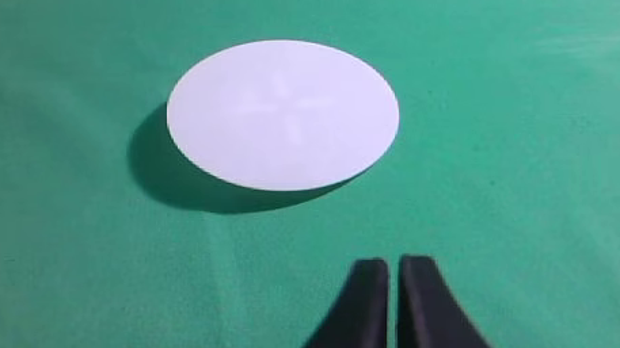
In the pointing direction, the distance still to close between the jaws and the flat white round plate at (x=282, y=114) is 0.22 m.
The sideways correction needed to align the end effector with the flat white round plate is 0.06 m left.
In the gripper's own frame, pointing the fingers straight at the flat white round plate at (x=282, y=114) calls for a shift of 0.06 m left and 0.04 m down.
